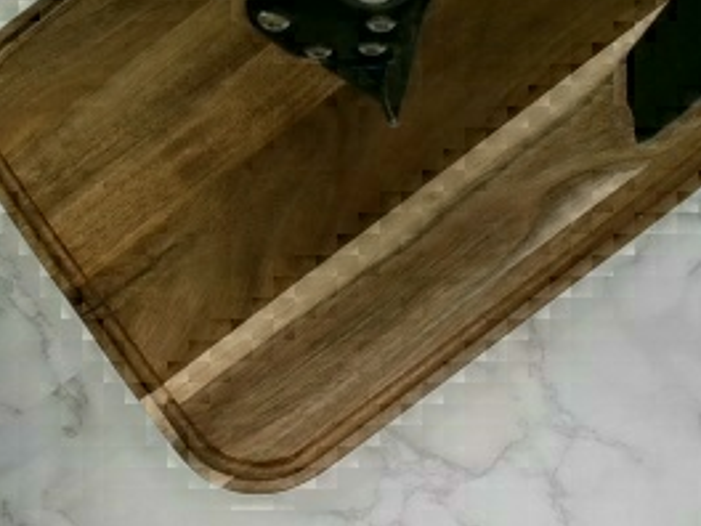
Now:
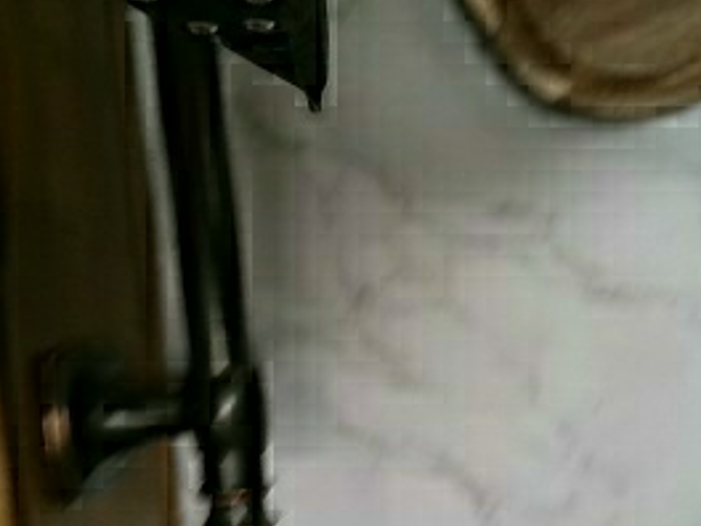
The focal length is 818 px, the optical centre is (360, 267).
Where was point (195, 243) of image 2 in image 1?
out of view
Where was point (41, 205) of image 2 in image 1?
out of view
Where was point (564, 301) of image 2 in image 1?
out of view
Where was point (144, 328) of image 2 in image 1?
out of view
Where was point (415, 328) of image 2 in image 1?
out of view
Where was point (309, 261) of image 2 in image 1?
out of view
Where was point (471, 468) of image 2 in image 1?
out of view
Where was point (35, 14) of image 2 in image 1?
out of view
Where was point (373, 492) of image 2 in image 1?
out of view
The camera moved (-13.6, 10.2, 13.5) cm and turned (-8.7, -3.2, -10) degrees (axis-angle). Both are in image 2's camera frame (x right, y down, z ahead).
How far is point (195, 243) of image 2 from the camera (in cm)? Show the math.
Match in image 1: out of view, so can't triangulate
Estimated depth ≈ 26.4 cm
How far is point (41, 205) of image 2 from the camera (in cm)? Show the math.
Match in image 1: out of view, so can't triangulate
Estimated depth ≈ 26.1 cm
